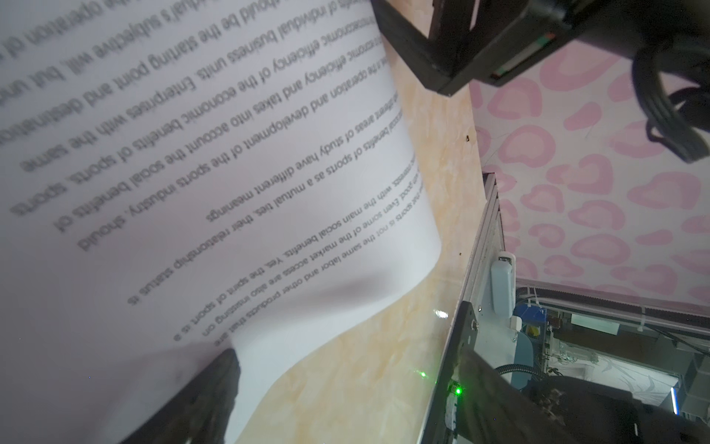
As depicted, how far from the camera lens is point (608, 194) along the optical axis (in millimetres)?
369

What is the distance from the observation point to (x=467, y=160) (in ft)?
1.008

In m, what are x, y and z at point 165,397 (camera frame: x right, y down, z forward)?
(-0.060, 0.054, 0.082)

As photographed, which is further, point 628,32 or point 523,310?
point 523,310

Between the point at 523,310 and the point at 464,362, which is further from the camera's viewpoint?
the point at 523,310

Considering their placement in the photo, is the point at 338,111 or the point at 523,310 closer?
the point at 338,111

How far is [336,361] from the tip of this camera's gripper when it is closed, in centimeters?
5.7

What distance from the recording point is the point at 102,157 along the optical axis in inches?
2.61

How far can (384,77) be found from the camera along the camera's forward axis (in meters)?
0.107

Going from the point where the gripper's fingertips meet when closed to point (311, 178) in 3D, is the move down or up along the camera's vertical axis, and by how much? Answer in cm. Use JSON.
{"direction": "up", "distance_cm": 6.6}

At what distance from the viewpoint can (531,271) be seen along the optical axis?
0.533 meters

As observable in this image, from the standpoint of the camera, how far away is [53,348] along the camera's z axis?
0.063m

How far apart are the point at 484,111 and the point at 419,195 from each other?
33.3 cm

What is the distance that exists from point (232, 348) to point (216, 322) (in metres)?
0.011

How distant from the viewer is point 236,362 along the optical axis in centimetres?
9.3

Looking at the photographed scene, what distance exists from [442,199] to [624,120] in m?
0.271

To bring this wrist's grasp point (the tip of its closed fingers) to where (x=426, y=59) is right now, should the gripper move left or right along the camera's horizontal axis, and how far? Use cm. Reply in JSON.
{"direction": "right", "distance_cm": 4.4}

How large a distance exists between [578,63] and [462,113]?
0.509 feet

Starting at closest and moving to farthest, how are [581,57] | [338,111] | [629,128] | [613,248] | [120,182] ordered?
[120,182] < [338,111] < [581,57] < [629,128] < [613,248]

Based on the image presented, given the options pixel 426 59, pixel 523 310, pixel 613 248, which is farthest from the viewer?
pixel 523 310

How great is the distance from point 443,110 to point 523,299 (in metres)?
0.498

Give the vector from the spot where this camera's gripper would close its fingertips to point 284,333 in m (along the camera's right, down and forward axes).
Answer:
(-0.028, -0.002, 0.022)

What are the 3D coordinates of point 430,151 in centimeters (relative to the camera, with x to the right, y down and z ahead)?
(7.7, -5.9, 22.5)

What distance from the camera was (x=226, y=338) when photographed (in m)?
0.095

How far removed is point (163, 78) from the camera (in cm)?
7.0

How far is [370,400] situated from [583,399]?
0.194 m

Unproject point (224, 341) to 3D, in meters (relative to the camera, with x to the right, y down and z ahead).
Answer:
(-0.047, 0.043, 0.095)
